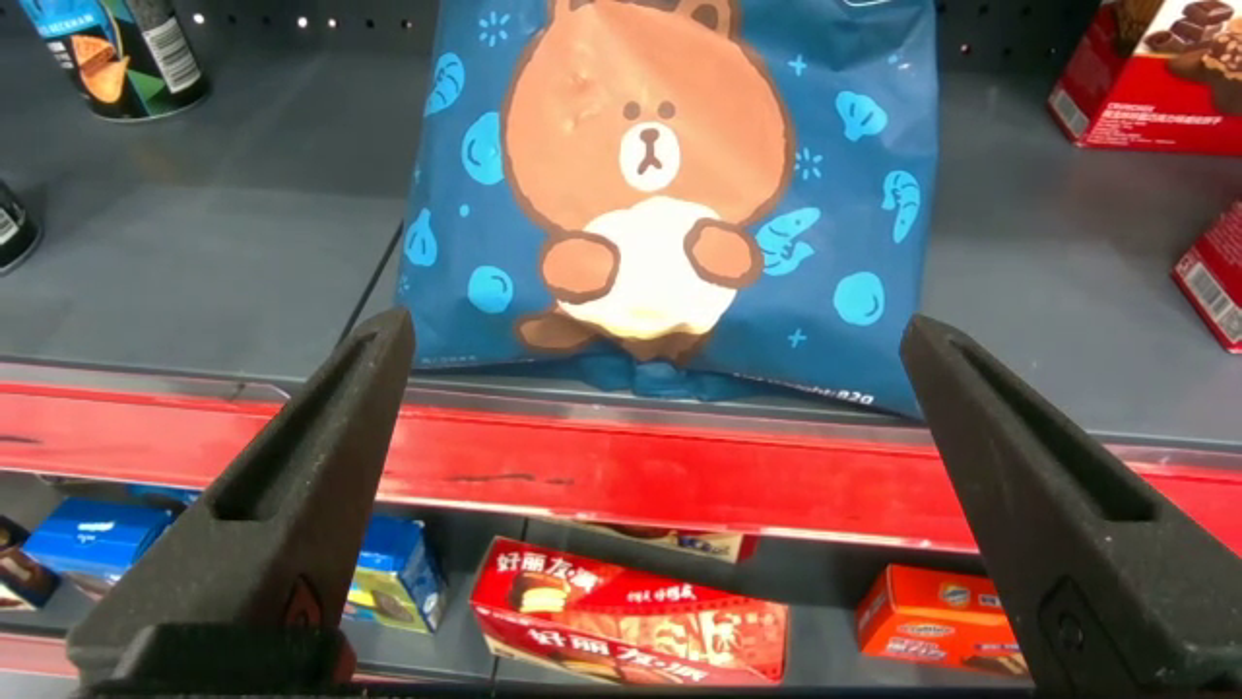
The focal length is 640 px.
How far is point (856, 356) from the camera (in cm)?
20.1
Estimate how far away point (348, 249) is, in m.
0.298
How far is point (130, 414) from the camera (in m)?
0.252
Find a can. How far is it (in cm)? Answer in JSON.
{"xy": [119, 45], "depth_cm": 35.0}
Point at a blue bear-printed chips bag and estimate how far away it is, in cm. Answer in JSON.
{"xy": [674, 173], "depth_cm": 18.8}
